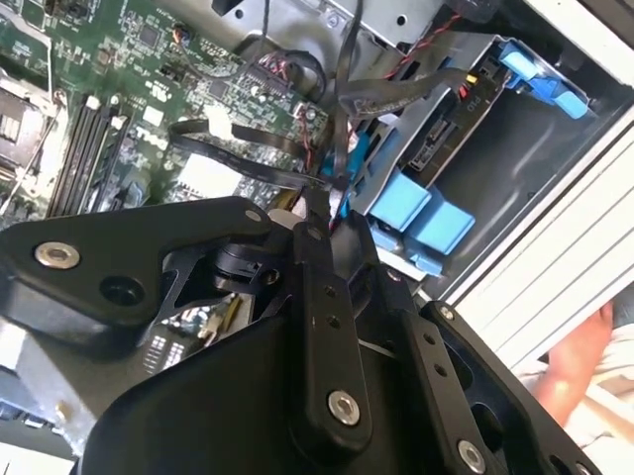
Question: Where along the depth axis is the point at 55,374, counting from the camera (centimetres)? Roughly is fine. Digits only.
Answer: 6

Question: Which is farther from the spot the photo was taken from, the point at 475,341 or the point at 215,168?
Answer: point at 215,168

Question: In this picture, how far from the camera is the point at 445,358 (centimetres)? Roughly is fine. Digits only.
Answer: 9

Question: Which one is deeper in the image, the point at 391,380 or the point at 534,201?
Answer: point at 534,201

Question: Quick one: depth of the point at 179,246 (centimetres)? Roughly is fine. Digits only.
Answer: 8

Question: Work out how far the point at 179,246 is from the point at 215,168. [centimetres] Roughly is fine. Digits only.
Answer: 25

